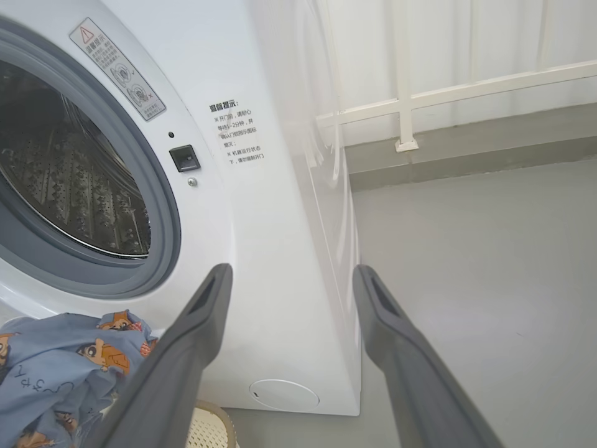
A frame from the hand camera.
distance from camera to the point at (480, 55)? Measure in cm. 85.3
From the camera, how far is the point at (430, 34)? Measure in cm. 83.5
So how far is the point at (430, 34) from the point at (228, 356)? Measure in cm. 94.4
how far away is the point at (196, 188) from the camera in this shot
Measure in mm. 276
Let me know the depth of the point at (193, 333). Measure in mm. 74
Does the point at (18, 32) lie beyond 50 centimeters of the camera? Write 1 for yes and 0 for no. 0
